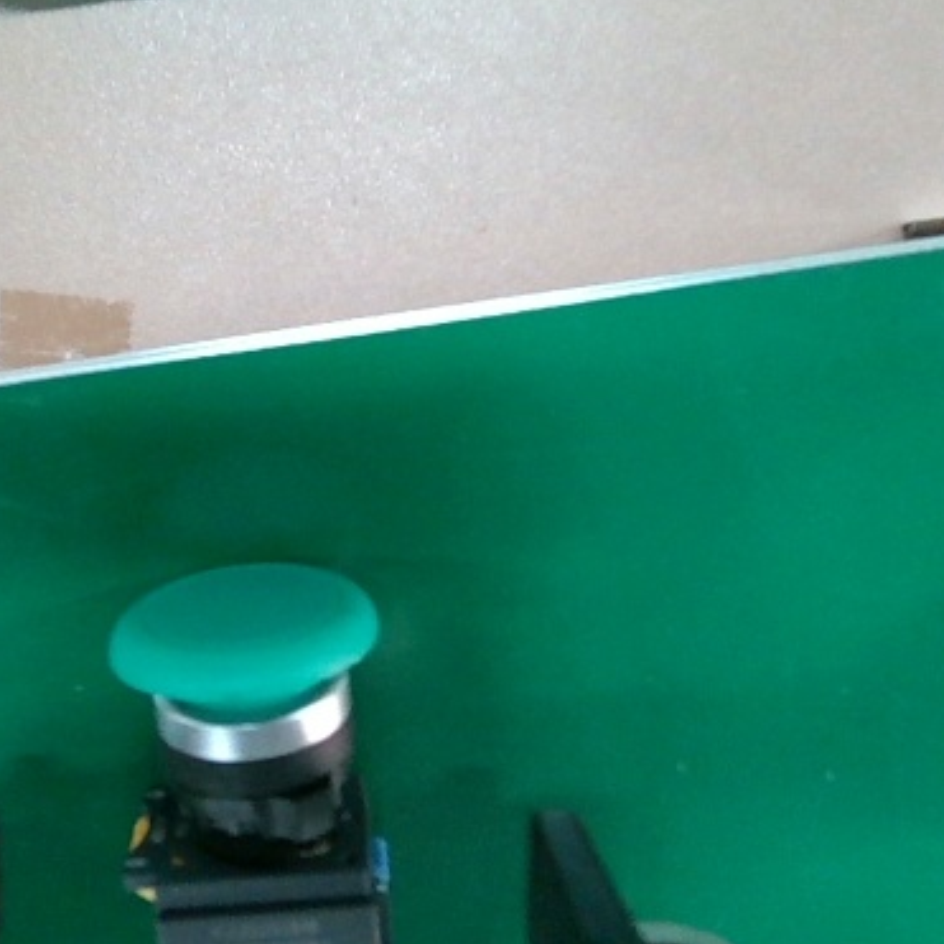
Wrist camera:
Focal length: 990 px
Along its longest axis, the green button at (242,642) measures 0.038 metres.
